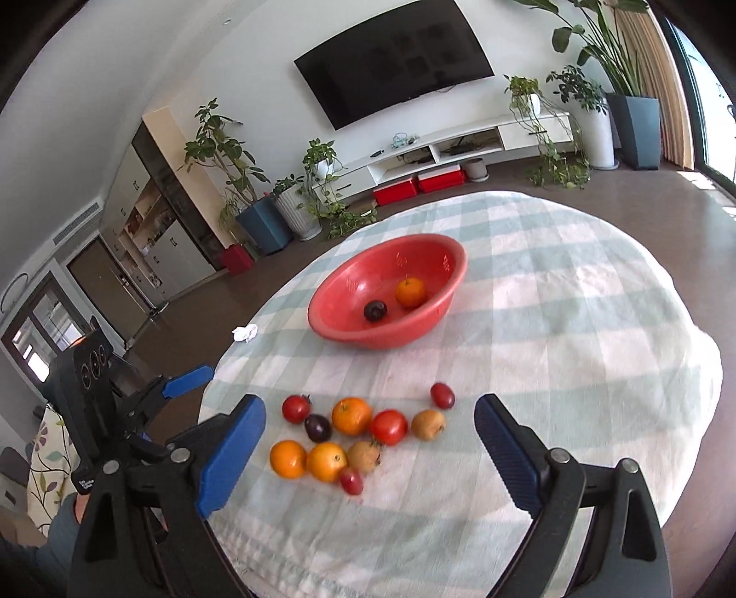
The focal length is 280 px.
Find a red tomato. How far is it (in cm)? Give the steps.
Position in the image: (389, 426)
Edges: (376, 440), (402, 414)
Size in pixels = sqrt((402 - 376)^2 + (440 - 414)^2) = 37 px
Physical size: about 3.0 cm
Distance = focal length * physical size / size in pixels = 280 * 3.0 / 37 = 22.7 cm
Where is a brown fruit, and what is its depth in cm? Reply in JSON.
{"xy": [428, 422], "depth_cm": 20.6}
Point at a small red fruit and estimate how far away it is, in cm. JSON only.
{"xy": [351, 480], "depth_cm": 19.6}
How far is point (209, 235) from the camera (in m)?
2.894
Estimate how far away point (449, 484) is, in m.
0.179
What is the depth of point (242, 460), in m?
0.081
